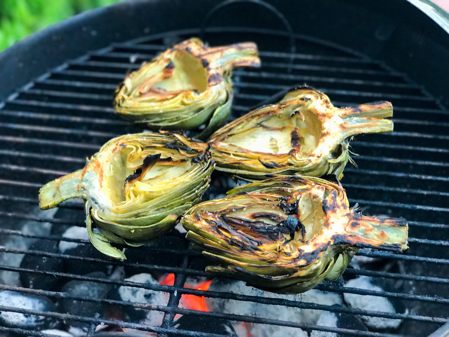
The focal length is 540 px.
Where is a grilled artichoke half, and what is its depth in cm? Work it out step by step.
Pixel: (287, 233)
Opposite edges: (188, 233), (407, 229)
Size in the image = √((407 − 188)² + (233 − 229)²) = 219 px
Physical size ≈ 15.6 cm
Depth = focal length × physical size ÷ size in the image = 540 × 15.6 ÷ 219 = 38.5 cm
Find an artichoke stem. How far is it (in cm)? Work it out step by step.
Pixel: (380, 230)
Opposite edges: (347, 224), (407, 236)
Size in the image = √((407 − 347)² + (236 − 224)²) = 61 px
Physical size ≈ 4.2 cm
Depth = focal length × physical size ÷ size in the image = 540 × 4.2 ÷ 61 = 37.2 cm
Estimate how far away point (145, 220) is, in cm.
40.1
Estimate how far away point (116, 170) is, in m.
0.428
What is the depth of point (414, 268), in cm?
51.2
